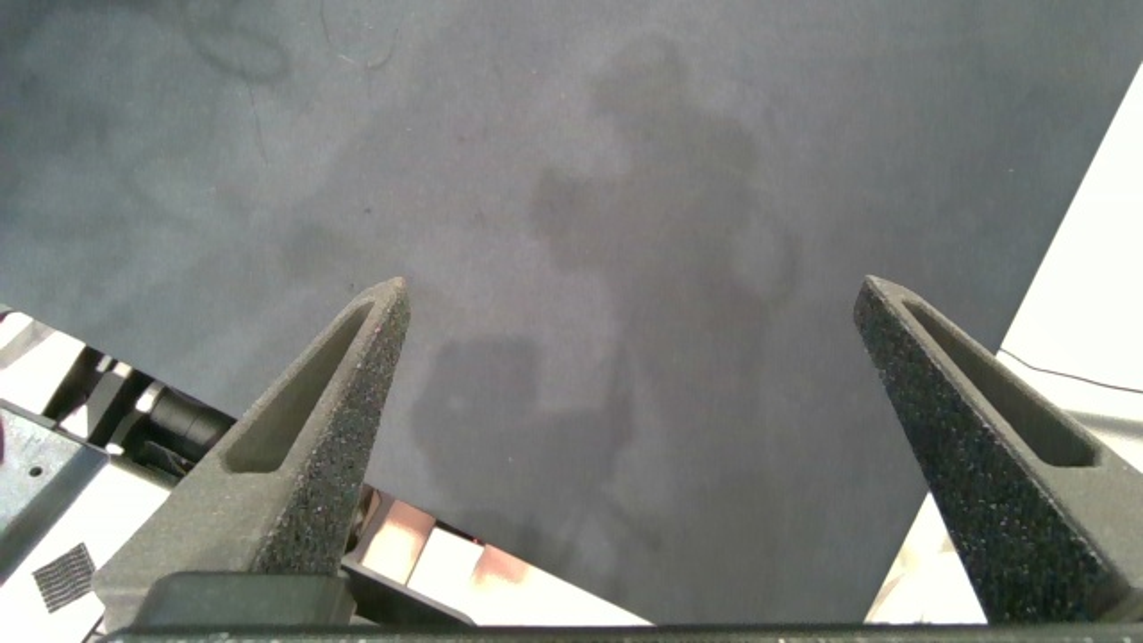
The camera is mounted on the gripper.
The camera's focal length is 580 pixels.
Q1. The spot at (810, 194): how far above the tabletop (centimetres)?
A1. about 0.0 cm

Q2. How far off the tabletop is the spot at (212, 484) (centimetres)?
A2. about 27.6 cm

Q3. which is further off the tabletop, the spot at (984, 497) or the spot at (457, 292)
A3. the spot at (984, 497)

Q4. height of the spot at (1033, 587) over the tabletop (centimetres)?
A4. about 29.0 cm

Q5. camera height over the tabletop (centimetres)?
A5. about 35.6 cm

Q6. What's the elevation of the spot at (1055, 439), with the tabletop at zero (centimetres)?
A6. about 28.3 cm

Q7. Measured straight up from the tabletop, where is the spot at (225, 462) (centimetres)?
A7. about 27.3 cm

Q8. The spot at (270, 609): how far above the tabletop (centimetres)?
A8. about 29.3 cm

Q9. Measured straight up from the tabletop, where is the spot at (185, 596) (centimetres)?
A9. about 29.2 cm

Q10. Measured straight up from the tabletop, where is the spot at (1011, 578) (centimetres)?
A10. about 28.6 cm

